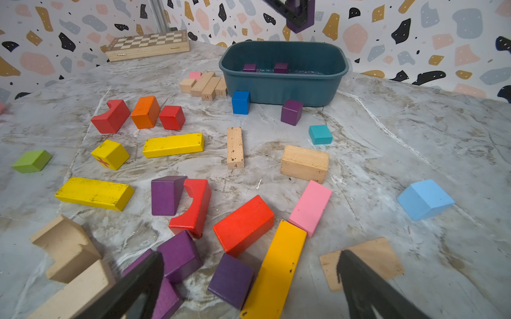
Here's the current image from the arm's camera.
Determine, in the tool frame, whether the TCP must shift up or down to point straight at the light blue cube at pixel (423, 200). Down.
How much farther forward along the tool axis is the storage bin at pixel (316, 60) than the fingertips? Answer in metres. 0.410 metres.
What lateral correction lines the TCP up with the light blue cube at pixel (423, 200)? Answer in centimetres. Right 18.2 centimetres.
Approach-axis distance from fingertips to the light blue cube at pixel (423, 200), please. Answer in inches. 3.6 inches.
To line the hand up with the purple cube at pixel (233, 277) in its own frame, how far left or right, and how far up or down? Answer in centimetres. Left 1.7 centimetres, down 6.7 centimetres.
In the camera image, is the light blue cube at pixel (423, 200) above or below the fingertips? Above.
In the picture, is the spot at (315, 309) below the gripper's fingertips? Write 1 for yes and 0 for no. 1.
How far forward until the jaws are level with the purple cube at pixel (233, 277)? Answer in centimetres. 3.3 centimetres.
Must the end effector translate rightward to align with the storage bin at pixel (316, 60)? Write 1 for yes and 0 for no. 1
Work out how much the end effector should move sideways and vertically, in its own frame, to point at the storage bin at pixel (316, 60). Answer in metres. Right 0.148 metres, up 0.091 metres.
